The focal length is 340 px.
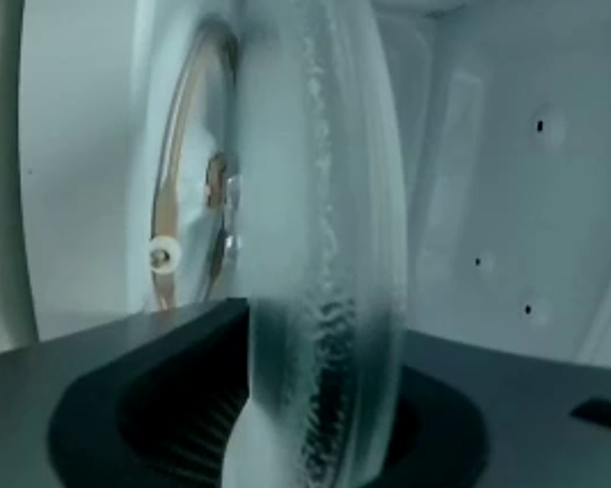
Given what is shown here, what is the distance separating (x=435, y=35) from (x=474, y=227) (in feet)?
0.574

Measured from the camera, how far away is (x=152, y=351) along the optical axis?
0.247 ft

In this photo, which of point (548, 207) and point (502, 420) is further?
point (548, 207)

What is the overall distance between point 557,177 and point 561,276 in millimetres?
56

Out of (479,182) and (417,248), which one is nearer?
(479,182)

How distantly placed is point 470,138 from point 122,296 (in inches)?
10.90

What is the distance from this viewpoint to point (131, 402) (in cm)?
6.4

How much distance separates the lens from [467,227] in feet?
0.911

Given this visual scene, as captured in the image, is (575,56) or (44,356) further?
(575,56)

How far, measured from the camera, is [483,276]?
10.02 inches

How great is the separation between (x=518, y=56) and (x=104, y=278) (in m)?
0.258

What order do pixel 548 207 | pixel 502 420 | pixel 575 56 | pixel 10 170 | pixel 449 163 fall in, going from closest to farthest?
pixel 502 420, pixel 10 170, pixel 575 56, pixel 548 207, pixel 449 163

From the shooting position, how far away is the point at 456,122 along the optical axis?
0.277 meters

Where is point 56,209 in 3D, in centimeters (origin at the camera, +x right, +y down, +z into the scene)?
(-5.7, -0.5, 6.8)

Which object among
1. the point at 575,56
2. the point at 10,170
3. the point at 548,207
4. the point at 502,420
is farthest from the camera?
the point at 548,207

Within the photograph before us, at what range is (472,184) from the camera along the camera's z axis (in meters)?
0.270

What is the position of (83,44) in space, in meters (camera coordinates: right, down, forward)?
(-0.047, -0.039, 0.055)

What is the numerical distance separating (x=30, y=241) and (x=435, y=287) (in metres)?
0.306

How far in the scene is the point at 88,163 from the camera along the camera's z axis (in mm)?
65

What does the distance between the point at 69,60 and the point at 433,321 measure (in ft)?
1.040

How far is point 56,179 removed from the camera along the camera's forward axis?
2.58 inches

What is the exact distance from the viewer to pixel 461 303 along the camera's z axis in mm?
278

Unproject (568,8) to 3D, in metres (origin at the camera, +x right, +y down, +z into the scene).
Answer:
(0.143, -0.110, 0.132)
